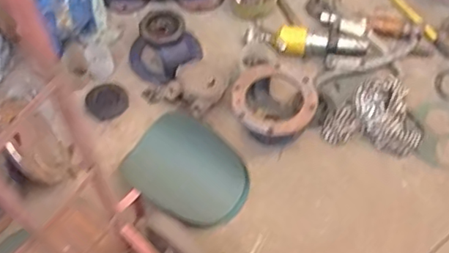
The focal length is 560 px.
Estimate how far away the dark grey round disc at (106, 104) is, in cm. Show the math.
Endpoints: (84, 102), (129, 102)
Actual span ~ 14.6 cm
Span in pixels = 129 - 84 = 45 px
Depth = focal length * actual span / span in pixels = 560 * 14.6 / 45 = 181.7 cm
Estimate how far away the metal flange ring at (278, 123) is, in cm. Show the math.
Endpoints: (230, 103), (318, 103)
Actual span ~ 26.6 cm
Span in pixels = 318 - 230 = 88 px
Depth = focal length * actual span / span in pixels = 560 * 26.6 / 88 = 169.3 cm
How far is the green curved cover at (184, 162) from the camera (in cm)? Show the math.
Endpoints: (144, 133), (239, 212)
Actual span ~ 37.6 cm
Span in pixels = sqrt((239 - 144)**2 + (212 - 133)**2) = 124 px
Depth = focal length * actual span / span in pixels = 560 * 37.6 / 124 = 169.8 cm
